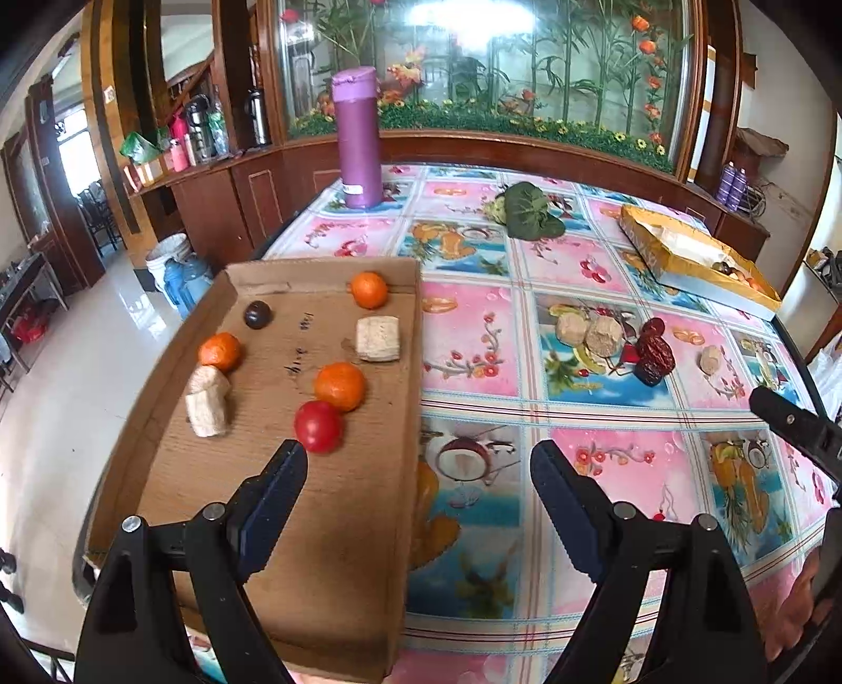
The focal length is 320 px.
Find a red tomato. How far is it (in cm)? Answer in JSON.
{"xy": [317, 425], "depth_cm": 17.7}
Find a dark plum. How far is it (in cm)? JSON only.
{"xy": [257, 314], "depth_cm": 25.8}
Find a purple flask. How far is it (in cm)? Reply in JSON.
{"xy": [359, 138], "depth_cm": 37.2}
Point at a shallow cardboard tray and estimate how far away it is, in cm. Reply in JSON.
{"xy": [337, 532], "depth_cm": 15.8}
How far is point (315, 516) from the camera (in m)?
0.163
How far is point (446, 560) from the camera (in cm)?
15.0
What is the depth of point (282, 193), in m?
1.251
